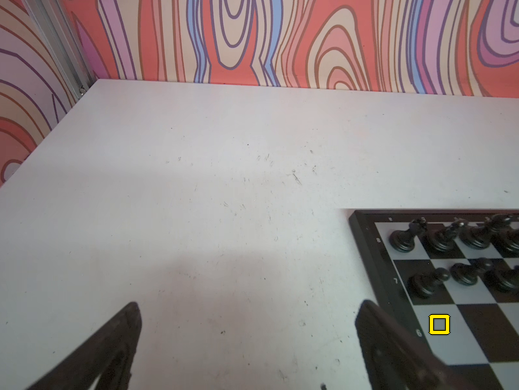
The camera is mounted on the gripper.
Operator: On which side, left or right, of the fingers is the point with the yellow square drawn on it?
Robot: Right.
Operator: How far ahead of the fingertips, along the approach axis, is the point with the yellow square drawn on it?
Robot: 3.1cm.
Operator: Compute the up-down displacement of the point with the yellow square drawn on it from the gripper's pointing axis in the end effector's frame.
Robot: Down by 5.4cm.
